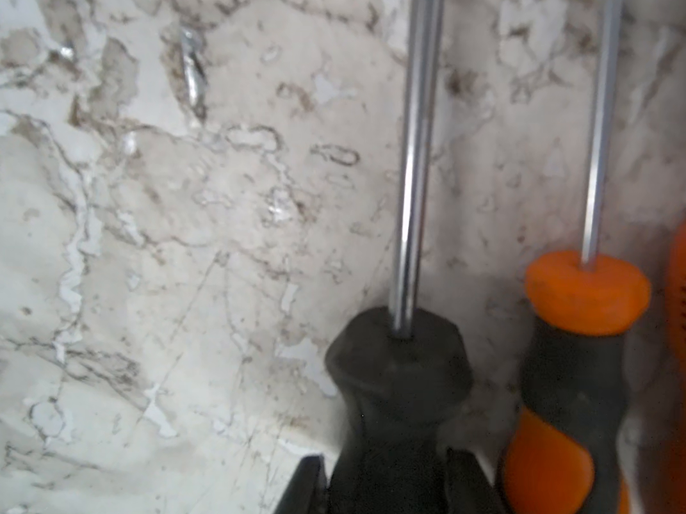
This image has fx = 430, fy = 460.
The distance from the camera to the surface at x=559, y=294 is 7.3 cm.
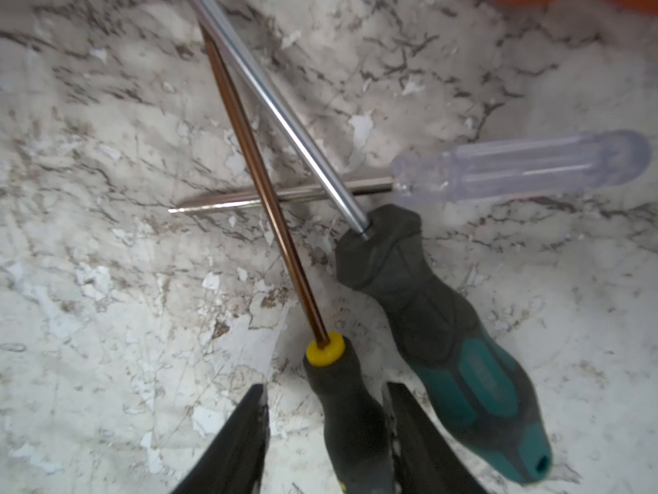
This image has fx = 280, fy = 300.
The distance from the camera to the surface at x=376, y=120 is 8.8 cm.
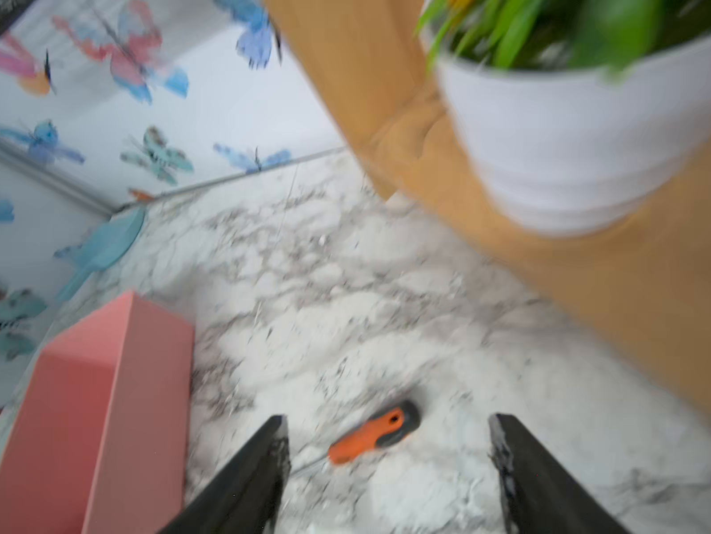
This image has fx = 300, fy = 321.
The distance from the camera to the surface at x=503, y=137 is 11.3 cm.
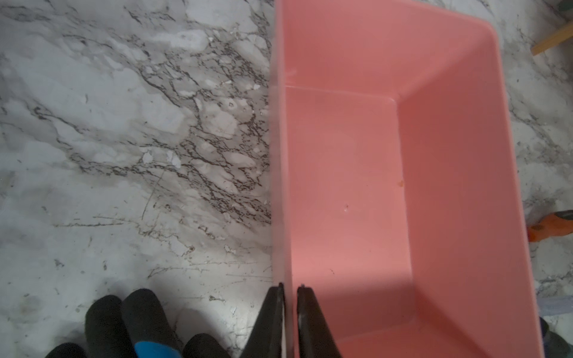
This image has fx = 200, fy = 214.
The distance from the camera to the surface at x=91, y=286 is 13.4 cm.
